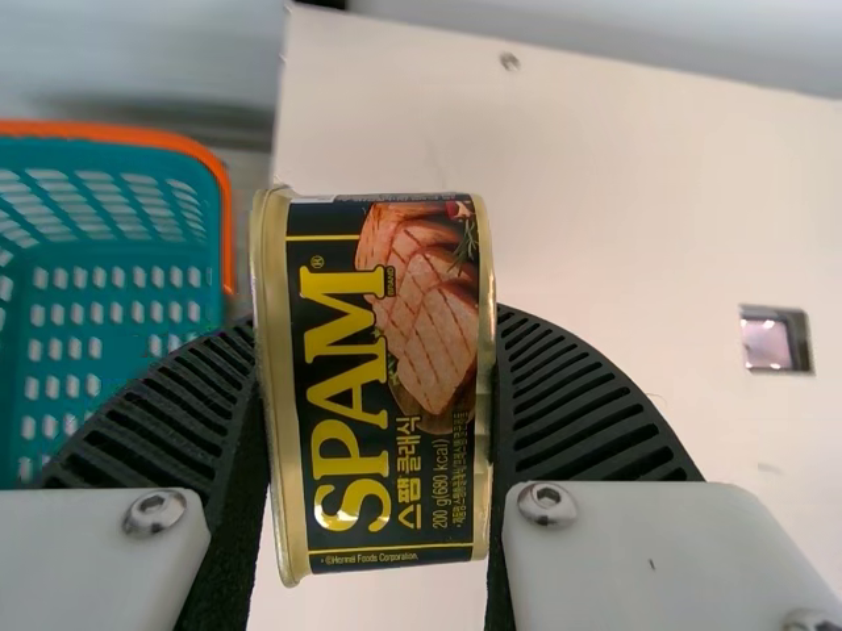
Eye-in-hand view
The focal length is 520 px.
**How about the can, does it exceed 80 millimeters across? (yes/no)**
No.

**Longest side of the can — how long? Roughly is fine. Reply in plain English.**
Physically, the can is about 79 millimeters in length.

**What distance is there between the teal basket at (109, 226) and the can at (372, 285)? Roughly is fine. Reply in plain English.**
In the real scene, the teal basket at (109, 226) and the can at (372, 285) are separated by 485 millimeters, point to point.

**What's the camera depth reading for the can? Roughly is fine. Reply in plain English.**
The distance between the camera and the can comes out to 100 millimeters.

